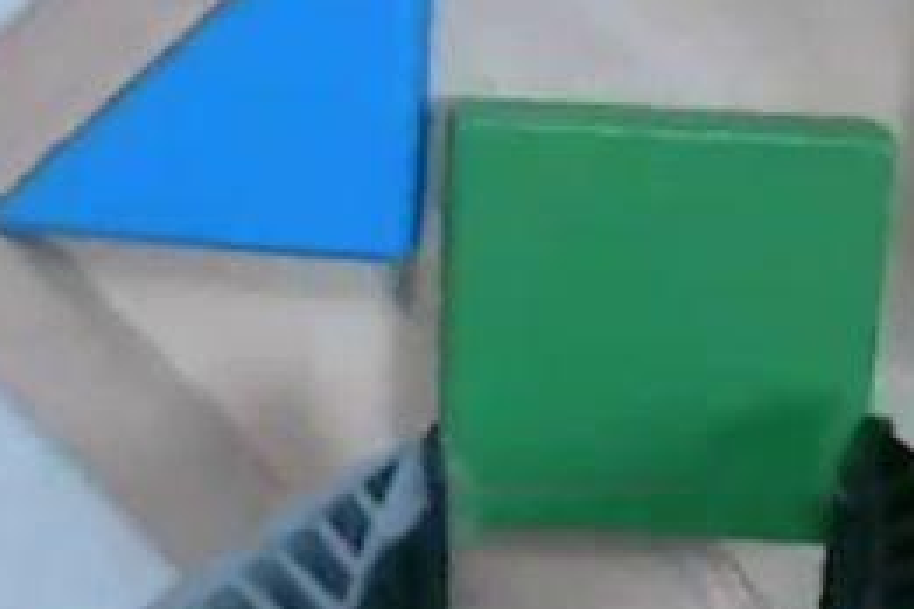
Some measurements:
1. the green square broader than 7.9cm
Nope.
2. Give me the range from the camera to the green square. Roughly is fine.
Approx. 13cm.
